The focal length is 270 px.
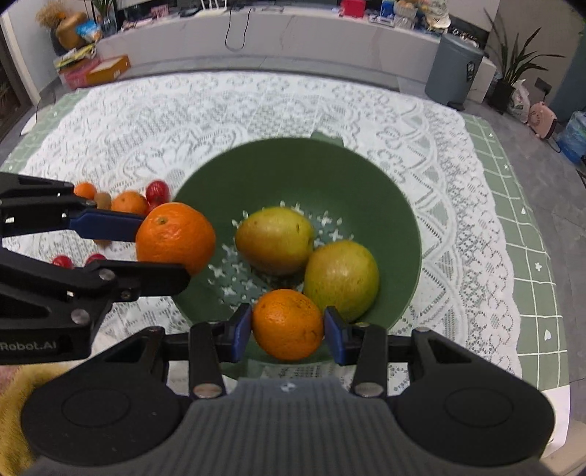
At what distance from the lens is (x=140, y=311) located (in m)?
0.242

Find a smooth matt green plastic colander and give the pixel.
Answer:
[293, 172]

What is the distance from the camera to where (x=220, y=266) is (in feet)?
0.871

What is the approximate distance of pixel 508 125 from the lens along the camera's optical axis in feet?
3.991

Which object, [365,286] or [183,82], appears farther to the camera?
[183,82]

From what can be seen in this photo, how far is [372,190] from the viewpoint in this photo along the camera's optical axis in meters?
0.239

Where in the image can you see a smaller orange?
[288,324]

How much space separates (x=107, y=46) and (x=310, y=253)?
2.341 metres

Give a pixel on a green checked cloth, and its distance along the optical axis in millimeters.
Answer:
(513, 205), 322 millimeters

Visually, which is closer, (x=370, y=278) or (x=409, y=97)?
(x=370, y=278)

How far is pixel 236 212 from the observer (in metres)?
0.277

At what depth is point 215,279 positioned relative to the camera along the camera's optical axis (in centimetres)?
25.7

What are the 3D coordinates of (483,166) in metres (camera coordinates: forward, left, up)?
(0.362, -0.326, 0.135)

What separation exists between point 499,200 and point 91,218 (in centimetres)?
47.9

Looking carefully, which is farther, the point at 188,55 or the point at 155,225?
the point at 188,55

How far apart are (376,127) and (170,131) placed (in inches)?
12.87

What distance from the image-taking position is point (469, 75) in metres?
0.989

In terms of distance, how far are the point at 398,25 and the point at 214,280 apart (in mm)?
1759

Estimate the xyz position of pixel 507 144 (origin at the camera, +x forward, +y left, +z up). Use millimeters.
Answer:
(1110, -1246, 581)

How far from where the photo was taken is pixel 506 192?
33.5cm
